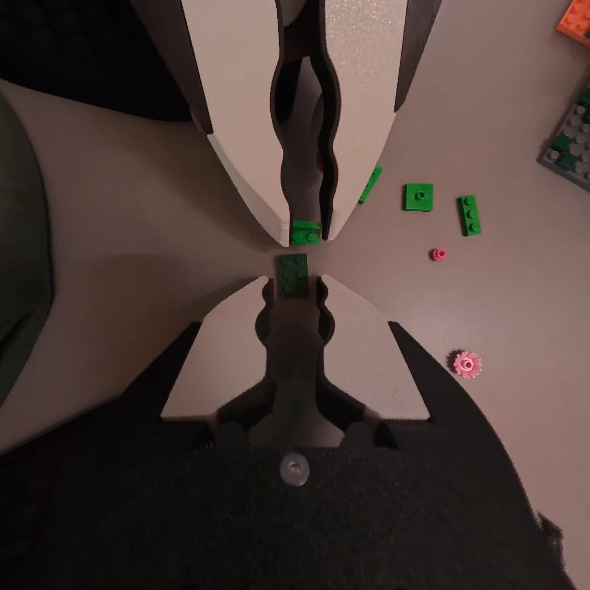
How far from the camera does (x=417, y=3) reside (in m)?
0.076

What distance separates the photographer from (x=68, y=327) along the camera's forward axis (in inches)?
5.85

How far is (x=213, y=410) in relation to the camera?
6.4 centimetres

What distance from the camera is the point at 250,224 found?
151 mm

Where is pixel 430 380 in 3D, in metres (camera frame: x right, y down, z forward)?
(0.039, 0.025, 0.072)

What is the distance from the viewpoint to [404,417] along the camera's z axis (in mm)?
63

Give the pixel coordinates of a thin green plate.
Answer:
(370, 185)

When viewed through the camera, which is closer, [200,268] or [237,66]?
[237,66]

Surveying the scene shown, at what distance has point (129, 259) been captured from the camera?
151 mm

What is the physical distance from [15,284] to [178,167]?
0.107m

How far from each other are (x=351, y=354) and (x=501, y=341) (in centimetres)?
12.3

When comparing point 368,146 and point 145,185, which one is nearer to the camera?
point 368,146

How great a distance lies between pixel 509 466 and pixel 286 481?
48 mm

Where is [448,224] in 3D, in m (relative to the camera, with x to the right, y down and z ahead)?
(0.093, -0.043, 0.150)

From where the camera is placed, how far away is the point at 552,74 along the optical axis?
0.506 ft

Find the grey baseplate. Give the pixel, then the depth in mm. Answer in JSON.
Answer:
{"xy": [571, 143], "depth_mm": 148}

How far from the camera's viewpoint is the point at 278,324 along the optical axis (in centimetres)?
14.8

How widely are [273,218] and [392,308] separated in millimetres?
89
